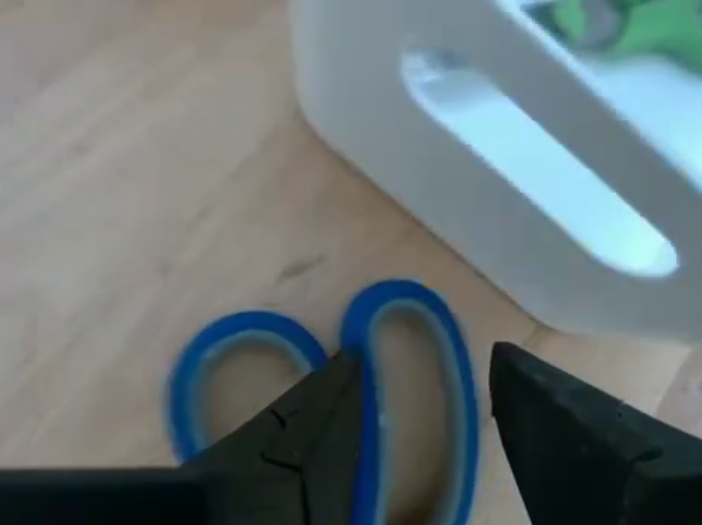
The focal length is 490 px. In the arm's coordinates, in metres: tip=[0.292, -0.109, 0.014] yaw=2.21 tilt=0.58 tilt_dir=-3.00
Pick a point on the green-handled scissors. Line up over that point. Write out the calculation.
Green-handled scissors: at (618, 27)
Where the gripper would land: (391, 358)
Gap right in the picture ≈ 0.071 m
Gap up in the picture ≈ 0.103 m
Picture right, in the arm's axes = (cos(yaw), sin(yaw)) = (cos(2.21), sin(2.21)) = (-0.597, 0.803)
Picture up, in the arm's axes = (-sin(yaw), cos(yaw)) = (-0.803, -0.597)
Move = gap right * picture right + gap up * picture up = 0.071 * (-0.597, 0.803) + 0.103 * (-0.803, -0.597) = (-0.125, -0.004) m
Target = tip + move = (0.292, -0.109) + (-0.125, -0.004) = (0.167, -0.113) m
Length of the move = sqrt((-0.125)^2 + (-0.004)^2) = 0.125 m
Lined up before moving (within 0.02 m)? 0.125 >= 0.02, so no
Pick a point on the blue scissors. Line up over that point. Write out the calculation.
Blue scissors: at (246, 328)
Where the gripper would land: (391, 358)
Gap right in the picture ≈ -0.038 m
Gap up in the picture ≈ 0.007 m
Picture right, in the arm's axes = (cos(yaw), sin(yaw)) = (cos(2.21), sin(2.21)) = (-0.597, 0.803)
Picture up, in the arm's axes = (-sin(yaw), cos(yaw)) = (-0.803, -0.597)
Move = gap right * picture right + gap up * picture up = -0.038 * (-0.597, 0.803) + 0.007 * (-0.803, -0.597) = (0.017, -0.035) m
Target = tip + move = (0.292, -0.109) + (0.017, -0.035) = (0.309, -0.144) m
Length of the move = sqrt(0.017^2 + (-0.035)^2) = 0.039 m
Lined up before moving (within 0.02 m)? 0.039 >= 0.02, so no
